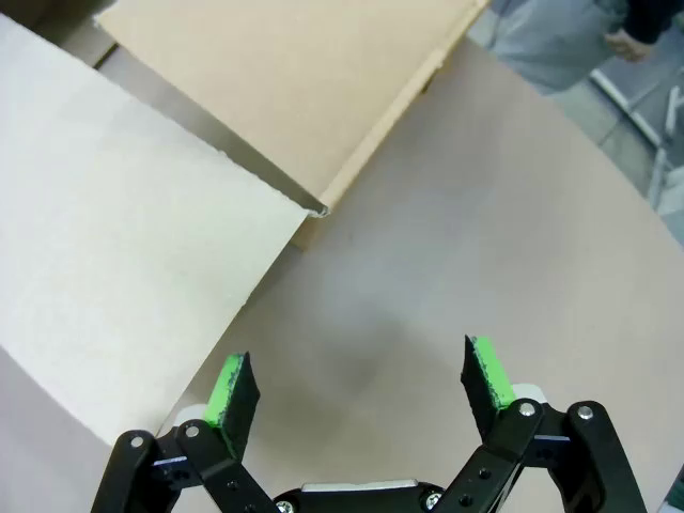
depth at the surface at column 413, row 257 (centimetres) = 26
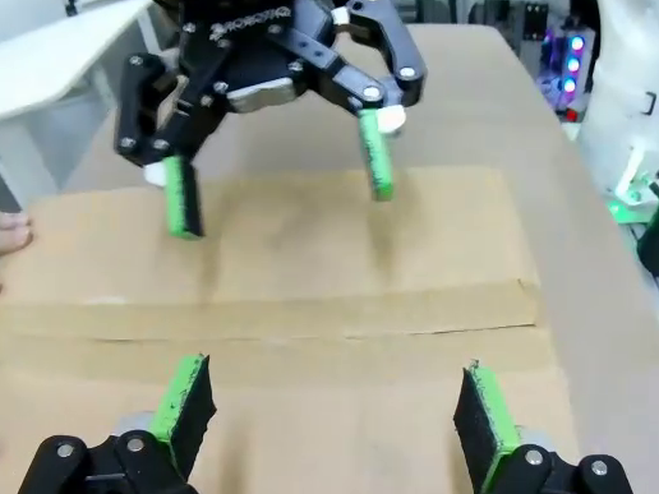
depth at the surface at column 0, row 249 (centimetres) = 27
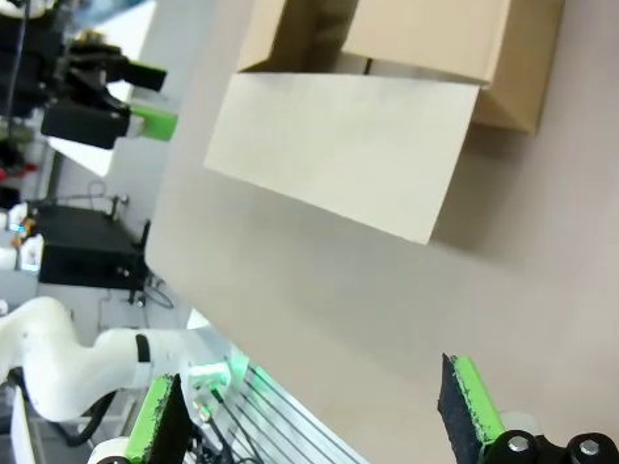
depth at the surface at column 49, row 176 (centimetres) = 574
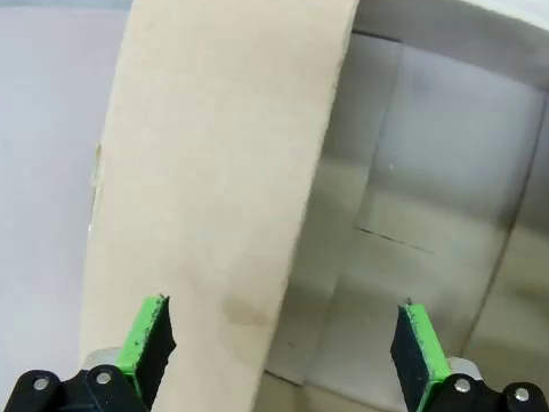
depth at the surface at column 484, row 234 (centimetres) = 24
